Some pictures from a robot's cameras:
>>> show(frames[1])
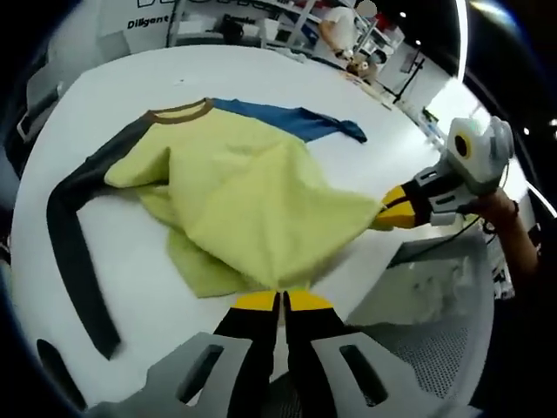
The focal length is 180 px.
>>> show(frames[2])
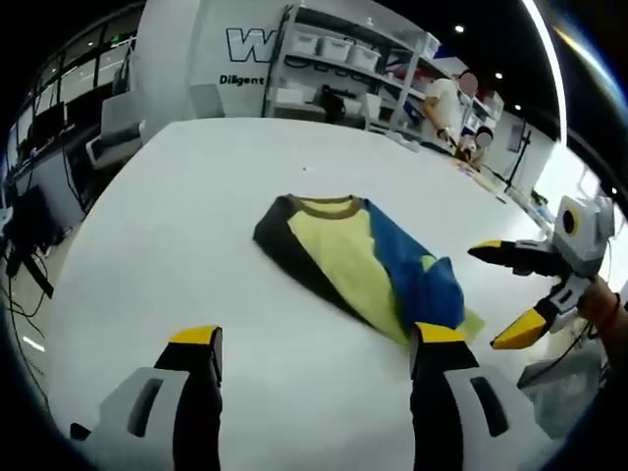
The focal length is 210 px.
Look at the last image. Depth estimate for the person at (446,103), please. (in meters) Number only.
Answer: 1.112
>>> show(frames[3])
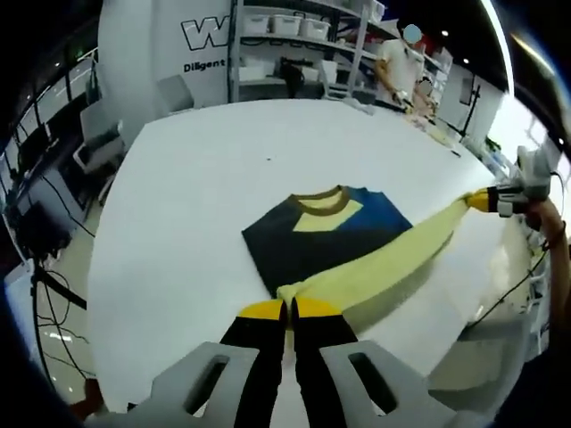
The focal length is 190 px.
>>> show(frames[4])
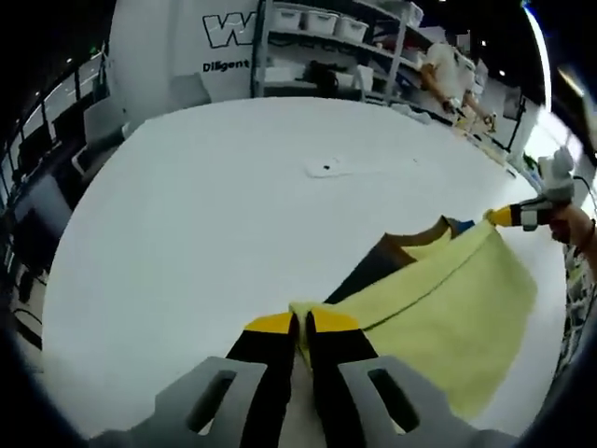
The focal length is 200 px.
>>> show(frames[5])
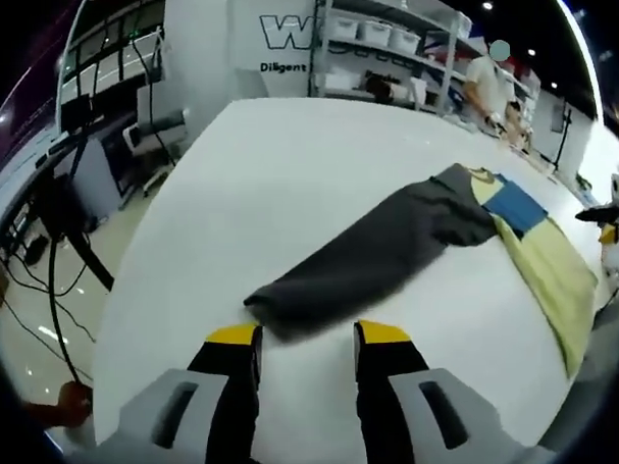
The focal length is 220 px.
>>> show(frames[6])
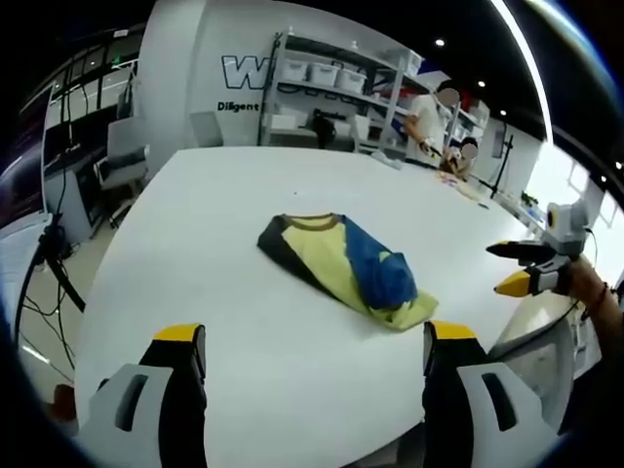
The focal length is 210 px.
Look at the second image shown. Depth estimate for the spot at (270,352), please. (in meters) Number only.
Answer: 0.168
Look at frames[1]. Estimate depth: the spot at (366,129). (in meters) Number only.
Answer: 0.531
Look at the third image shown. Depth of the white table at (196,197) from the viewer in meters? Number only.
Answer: 0.370
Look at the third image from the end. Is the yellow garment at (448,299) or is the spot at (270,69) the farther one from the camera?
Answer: spot at (270,69)
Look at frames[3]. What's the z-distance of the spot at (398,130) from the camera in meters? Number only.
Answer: 0.838
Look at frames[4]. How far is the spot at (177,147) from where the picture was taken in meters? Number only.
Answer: 0.322
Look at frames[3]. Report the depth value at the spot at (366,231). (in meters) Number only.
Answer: 0.345
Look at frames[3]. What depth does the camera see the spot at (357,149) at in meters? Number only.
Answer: 0.582
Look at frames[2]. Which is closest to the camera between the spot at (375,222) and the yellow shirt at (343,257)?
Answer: yellow shirt at (343,257)
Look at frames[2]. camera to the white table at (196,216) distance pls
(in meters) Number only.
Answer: 0.279
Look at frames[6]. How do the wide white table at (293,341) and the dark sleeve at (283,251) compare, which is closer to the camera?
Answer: wide white table
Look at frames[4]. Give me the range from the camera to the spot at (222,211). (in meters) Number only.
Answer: 0.207
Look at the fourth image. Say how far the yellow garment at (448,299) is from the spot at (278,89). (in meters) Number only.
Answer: 2.006
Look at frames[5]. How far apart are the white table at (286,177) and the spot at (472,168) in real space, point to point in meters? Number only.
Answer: 0.439
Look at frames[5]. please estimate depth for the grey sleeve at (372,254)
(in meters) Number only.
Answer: 0.174
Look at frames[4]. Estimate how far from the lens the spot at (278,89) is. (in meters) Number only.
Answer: 1.569
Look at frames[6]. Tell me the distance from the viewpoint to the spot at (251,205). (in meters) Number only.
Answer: 0.496
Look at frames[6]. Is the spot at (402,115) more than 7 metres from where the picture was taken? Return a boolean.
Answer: false
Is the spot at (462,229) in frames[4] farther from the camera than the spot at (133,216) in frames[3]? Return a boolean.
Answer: false
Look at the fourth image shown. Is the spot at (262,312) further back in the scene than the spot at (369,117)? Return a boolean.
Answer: false
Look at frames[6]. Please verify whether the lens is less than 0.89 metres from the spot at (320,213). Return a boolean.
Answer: true
